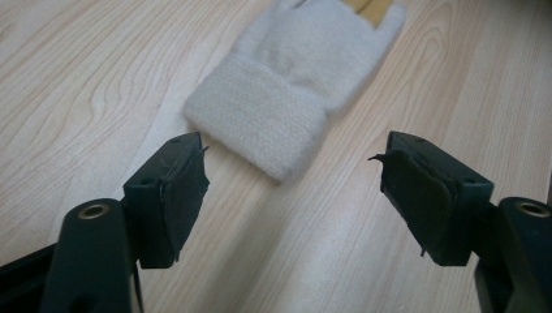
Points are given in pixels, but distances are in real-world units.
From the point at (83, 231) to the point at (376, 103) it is 18.5 centimeters.
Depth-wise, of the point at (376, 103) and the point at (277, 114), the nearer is the point at (277, 114).
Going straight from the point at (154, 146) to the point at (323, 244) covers 11.0 centimeters.
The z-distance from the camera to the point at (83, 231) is 6.3 centimeters.
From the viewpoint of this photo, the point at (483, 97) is 21.8 centimeters away.
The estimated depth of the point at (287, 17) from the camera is 18.1 centimeters.
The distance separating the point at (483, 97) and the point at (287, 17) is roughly 16.5 centimeters.
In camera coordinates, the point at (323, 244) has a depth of 15.7 centimeters.
